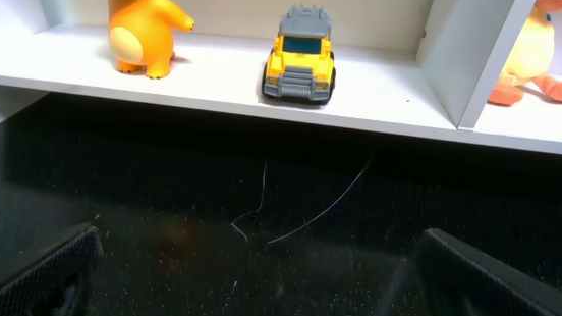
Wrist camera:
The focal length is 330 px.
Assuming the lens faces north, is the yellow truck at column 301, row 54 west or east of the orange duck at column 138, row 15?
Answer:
East.
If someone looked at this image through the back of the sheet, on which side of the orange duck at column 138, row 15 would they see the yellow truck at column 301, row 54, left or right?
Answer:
Left.
